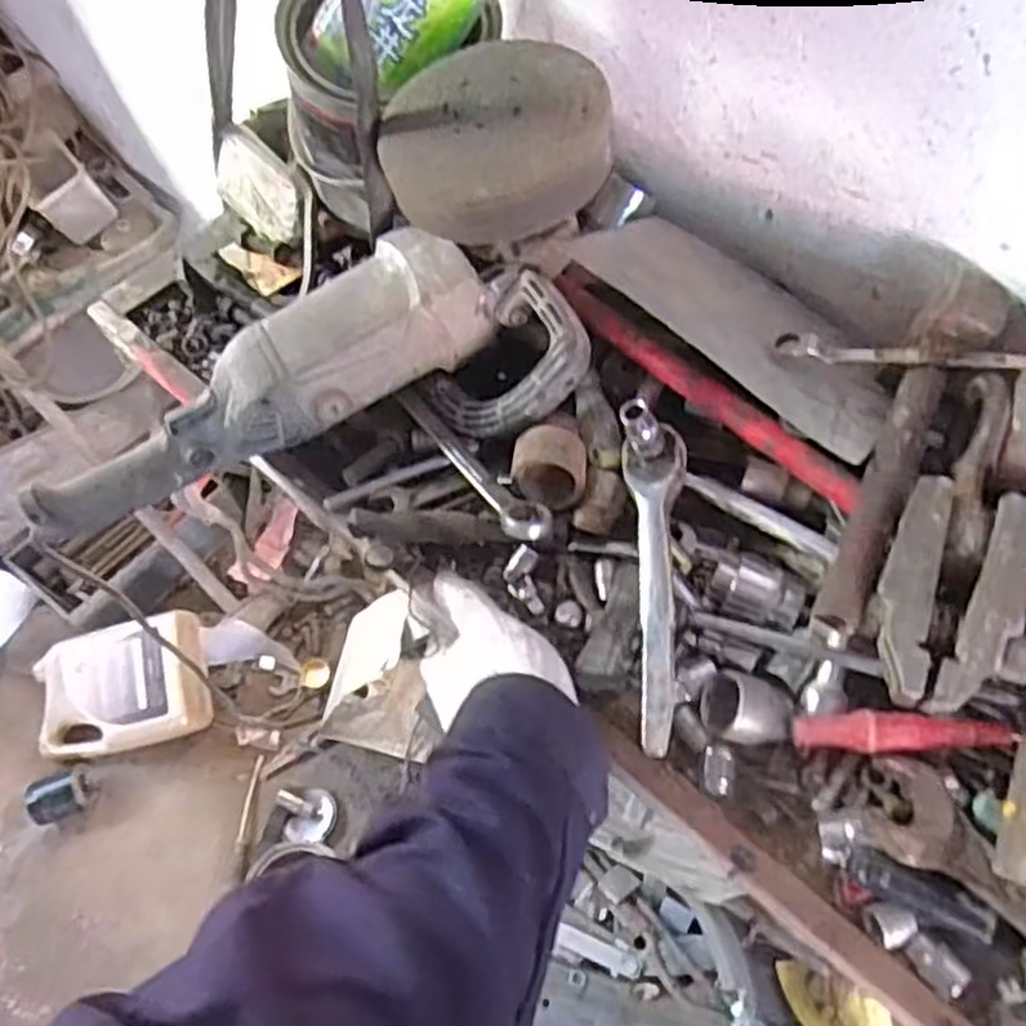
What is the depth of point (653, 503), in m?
0.50
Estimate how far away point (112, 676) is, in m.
1.47
